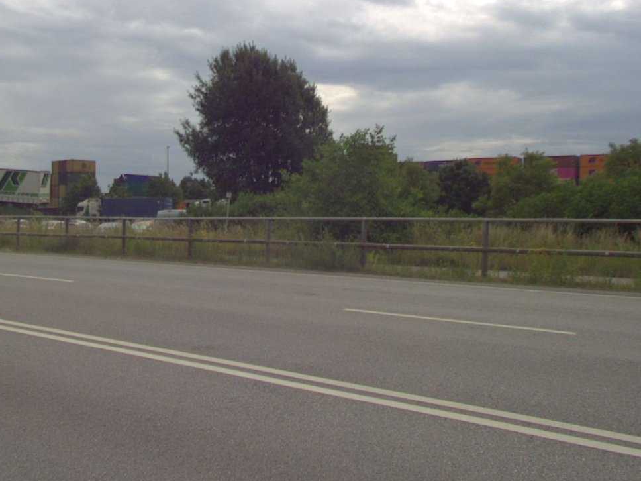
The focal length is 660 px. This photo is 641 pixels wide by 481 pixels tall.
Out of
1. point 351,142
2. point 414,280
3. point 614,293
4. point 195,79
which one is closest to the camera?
point 614,293

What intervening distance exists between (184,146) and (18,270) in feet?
105

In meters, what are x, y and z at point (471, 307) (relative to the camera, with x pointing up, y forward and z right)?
(-0.89, 9.81, 2.08)

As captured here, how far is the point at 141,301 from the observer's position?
1005cm

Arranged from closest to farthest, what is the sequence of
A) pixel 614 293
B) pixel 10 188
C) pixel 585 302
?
pixel 585 302 < pixel 614 293 < pixel 10 188

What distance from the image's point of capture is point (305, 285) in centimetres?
1227

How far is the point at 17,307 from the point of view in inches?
374

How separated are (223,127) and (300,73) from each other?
6.59m

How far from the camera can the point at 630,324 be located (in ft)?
28.3

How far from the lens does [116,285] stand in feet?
39.6

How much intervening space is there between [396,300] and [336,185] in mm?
11159

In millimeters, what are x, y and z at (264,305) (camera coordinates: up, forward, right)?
(-923, 9836, -846)

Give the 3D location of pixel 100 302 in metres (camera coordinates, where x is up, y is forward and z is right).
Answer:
(-0.95, 10.01, -3.44)

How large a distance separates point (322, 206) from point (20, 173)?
5029 centimetres

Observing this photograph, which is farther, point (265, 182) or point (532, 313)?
point (265, 182)

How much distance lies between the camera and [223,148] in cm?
4380

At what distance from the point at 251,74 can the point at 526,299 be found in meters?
35.6

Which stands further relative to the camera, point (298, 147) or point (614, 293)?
point (298, 147)

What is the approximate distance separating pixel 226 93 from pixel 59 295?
34385 millimetres

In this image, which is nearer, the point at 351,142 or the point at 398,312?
the point at 398,312

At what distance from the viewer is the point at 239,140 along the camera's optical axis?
4256 cm

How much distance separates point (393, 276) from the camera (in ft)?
45.8

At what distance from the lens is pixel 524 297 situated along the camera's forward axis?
11.0m
